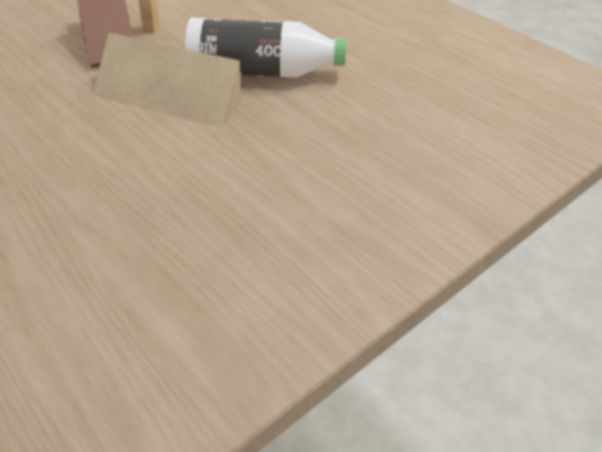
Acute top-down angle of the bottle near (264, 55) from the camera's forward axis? 89 degrees.
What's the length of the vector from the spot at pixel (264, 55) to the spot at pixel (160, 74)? 11 cm.
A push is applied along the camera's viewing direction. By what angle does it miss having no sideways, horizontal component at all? 43 degrees.
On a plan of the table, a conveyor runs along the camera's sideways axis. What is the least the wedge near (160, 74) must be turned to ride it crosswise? 72 degrees.
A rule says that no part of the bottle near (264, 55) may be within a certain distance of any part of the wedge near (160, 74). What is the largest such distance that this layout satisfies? 1 cm.
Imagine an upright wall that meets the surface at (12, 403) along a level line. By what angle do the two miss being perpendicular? 0 degrees.
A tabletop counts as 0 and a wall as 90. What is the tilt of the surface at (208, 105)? 47 degrees.
